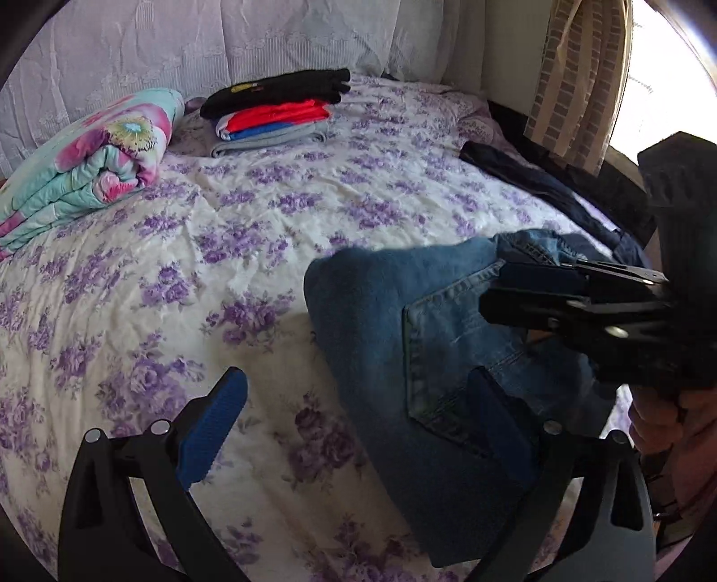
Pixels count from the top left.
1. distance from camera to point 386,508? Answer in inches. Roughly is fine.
Approximately 4 inches.
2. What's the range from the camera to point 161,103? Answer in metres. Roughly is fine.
Approximately 0.32 metres.
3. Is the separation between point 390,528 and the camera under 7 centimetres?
no
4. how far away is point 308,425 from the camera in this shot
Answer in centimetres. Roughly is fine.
About 14 centimetres.
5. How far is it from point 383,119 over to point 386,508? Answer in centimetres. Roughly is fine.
~73 centimetres
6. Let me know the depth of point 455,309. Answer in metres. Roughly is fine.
Around 0.14 metres.
